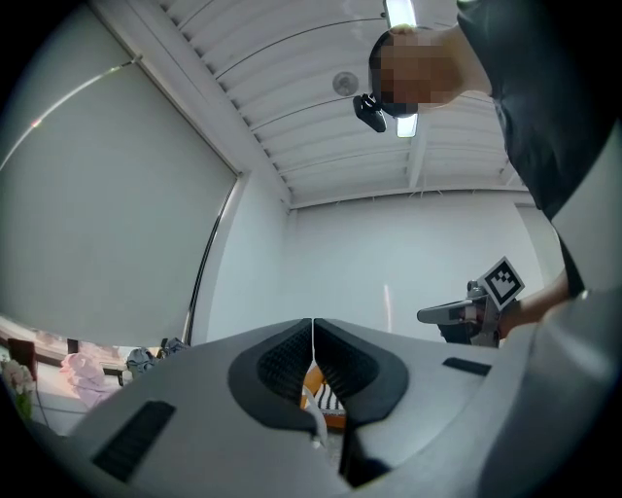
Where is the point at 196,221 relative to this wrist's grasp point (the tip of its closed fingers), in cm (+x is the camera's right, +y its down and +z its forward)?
(-103.7, -30.1, 100.3)

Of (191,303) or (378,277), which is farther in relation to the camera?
(378,277)

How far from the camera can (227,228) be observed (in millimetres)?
1270

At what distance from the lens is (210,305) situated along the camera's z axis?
3.233ft

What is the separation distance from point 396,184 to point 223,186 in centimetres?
229.4

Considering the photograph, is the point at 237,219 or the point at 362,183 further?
the point at 362,183

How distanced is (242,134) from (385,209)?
6.811ft

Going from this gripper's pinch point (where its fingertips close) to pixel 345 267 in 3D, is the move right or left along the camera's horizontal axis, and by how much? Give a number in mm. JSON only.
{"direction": "right", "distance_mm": 430}

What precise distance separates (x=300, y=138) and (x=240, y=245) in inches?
54.63

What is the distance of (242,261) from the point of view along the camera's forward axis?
4.485ft

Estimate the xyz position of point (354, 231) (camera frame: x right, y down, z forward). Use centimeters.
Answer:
(60.1, -23.6, 200.0)

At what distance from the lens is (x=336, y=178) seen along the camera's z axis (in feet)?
6.651

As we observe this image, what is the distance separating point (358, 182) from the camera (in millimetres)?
2066

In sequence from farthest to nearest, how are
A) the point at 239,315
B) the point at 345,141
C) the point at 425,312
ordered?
the point at 345,141, the point at 239,315, the point at 425,312

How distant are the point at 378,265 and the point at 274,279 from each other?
53.09 inches

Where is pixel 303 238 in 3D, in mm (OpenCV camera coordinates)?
(-115, -150, 2194)

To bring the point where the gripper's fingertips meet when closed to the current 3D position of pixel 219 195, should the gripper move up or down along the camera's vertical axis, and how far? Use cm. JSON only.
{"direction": "up", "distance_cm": 62.1}

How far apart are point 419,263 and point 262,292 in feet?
6.355

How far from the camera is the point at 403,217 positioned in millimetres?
1866

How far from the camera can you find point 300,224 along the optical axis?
2319 mm

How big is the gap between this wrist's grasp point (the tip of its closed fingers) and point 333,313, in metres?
1.734

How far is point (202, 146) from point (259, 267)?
4.736 ft

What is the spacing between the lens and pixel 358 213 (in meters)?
2.093

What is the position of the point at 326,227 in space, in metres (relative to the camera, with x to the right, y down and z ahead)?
(0.220, -0.324, 2.164)

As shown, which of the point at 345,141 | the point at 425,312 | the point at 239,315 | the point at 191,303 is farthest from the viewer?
the point at 345,141

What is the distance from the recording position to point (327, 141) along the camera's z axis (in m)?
1.507

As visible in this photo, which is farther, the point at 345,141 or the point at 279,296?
the point at 279,296
